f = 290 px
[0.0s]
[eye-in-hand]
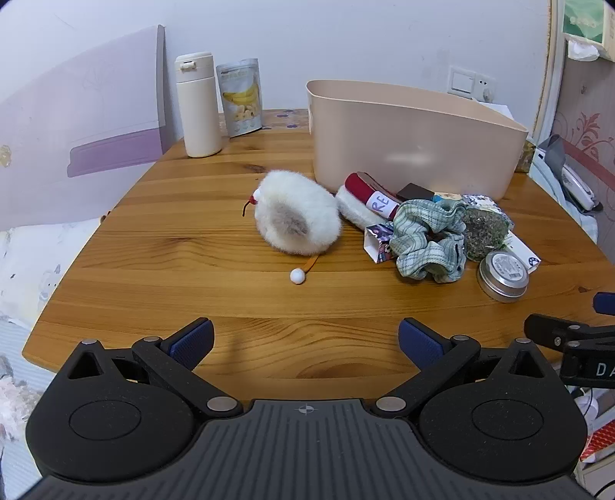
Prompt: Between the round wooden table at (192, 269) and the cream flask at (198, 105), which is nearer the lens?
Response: round wooden table

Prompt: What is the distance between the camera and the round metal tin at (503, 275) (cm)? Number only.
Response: 21.1

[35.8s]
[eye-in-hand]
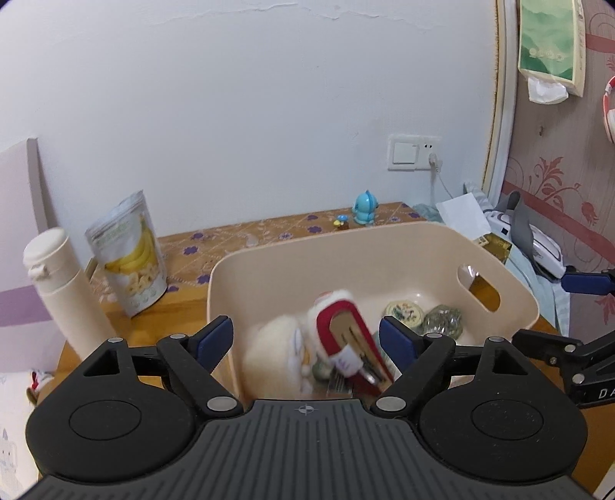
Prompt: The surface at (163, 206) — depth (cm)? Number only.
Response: 54.3

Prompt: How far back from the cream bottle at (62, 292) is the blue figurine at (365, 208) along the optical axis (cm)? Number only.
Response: 37.4

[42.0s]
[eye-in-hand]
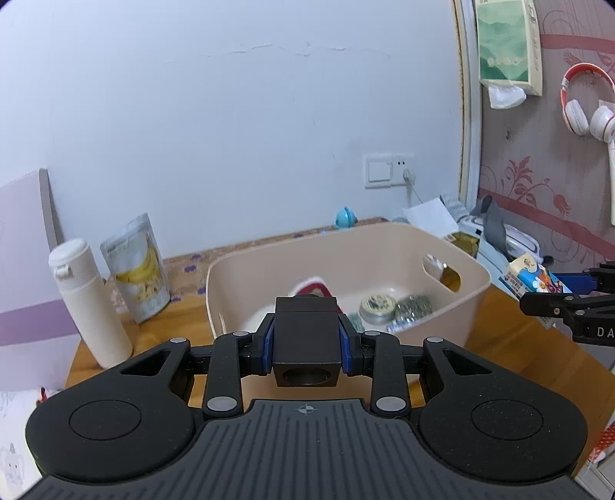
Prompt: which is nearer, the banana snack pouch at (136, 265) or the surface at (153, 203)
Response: banana snack pouch at (136, 265)

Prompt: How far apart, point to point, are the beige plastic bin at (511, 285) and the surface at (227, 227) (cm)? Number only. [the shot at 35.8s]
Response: 53.6

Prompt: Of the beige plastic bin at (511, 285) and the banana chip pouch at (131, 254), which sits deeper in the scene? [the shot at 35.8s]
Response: banana chip pouch

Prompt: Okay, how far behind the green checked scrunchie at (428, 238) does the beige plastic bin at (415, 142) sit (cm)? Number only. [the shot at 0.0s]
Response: 5.2

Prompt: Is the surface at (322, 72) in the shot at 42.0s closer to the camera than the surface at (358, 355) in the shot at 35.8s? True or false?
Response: False.

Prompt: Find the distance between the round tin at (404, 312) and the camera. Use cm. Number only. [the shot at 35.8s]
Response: 34.8

